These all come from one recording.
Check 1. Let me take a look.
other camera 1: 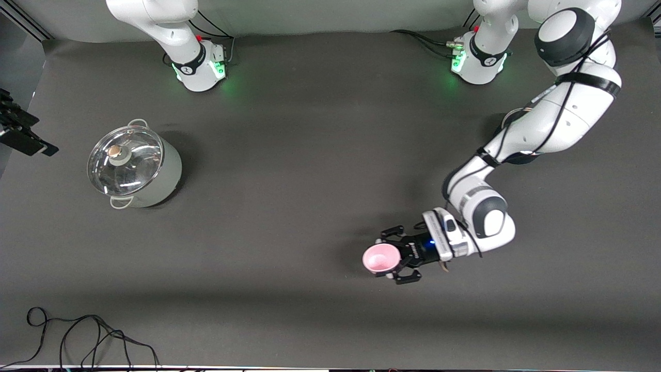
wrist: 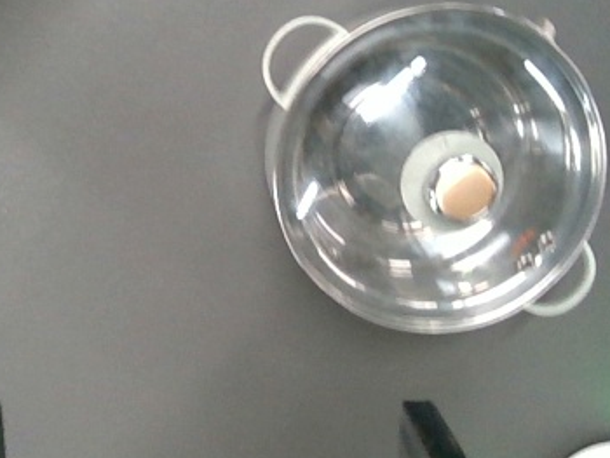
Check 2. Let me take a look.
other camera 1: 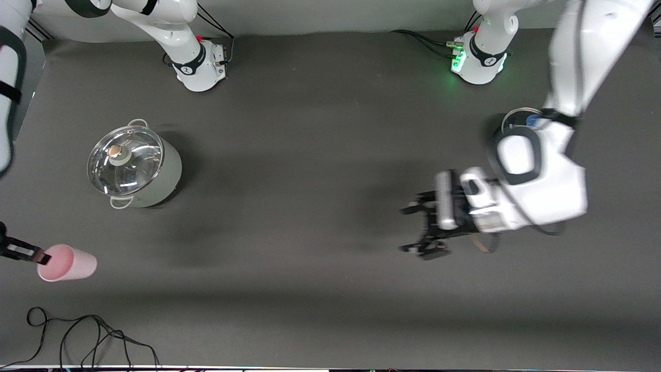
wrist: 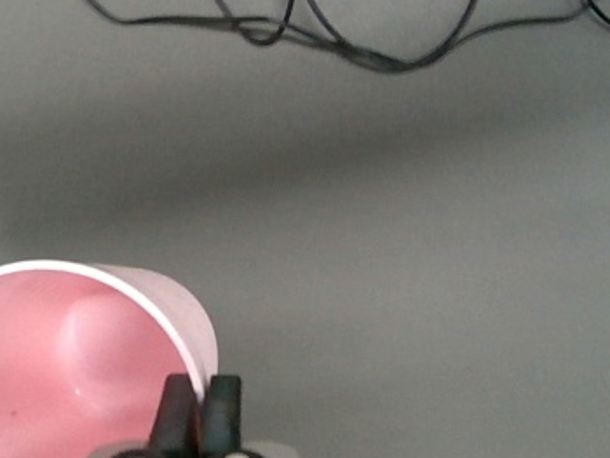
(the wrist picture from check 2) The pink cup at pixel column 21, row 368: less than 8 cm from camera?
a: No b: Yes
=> a
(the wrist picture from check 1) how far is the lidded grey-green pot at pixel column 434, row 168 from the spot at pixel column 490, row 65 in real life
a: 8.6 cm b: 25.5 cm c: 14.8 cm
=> c
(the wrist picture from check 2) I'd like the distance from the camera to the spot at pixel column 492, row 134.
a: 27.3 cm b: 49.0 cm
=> b
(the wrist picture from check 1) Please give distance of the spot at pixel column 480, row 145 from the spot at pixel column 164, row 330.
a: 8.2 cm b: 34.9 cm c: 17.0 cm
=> b
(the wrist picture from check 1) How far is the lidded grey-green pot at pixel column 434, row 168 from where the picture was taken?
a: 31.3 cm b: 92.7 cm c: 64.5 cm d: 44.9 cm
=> d
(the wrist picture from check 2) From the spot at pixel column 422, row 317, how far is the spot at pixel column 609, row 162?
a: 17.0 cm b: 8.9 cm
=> a
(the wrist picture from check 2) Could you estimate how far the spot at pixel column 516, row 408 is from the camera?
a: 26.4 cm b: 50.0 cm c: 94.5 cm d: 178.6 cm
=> b
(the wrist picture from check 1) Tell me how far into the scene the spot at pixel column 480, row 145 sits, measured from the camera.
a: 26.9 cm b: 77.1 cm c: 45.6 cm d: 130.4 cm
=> c
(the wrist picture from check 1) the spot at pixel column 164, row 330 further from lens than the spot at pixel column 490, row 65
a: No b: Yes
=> b
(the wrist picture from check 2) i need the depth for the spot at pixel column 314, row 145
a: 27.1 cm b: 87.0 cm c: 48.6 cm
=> c
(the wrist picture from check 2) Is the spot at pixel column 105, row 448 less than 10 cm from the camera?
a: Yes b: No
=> b
